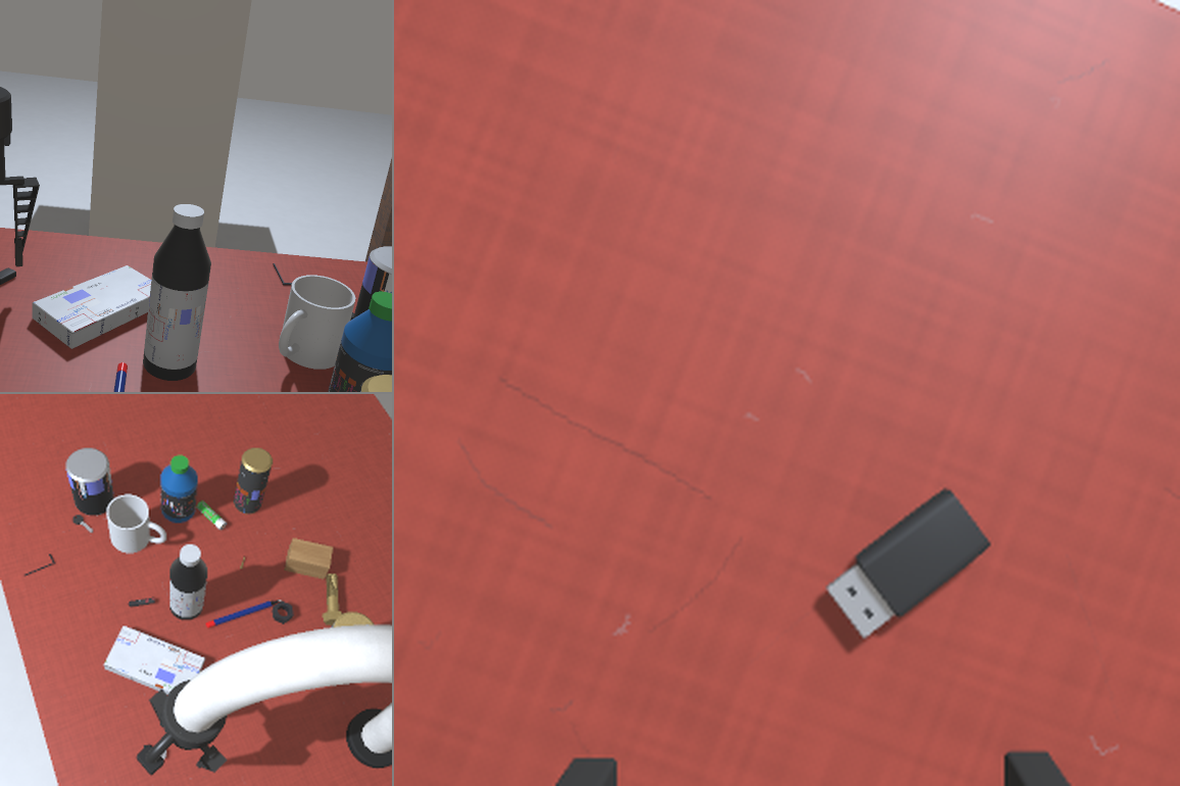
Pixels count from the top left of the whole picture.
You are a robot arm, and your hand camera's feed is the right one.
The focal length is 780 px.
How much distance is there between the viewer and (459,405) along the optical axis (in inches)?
7.13

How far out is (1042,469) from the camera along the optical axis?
0.18 meters

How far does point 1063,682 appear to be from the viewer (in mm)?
178

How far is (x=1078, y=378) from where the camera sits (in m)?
0.18

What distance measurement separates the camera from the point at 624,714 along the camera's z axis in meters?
0.18

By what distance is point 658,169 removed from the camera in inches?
7.28
